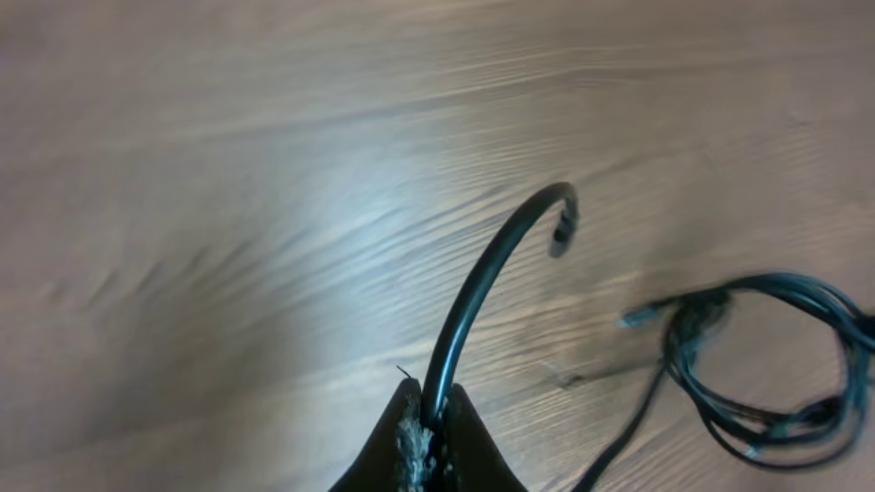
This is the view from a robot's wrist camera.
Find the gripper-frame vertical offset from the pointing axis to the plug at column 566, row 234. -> It's 11.3 centimetres down in the gripper's frame.
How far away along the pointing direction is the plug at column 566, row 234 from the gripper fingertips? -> 33.6 centimetres.
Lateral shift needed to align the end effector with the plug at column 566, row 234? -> Close to 12.8 centimetres right.
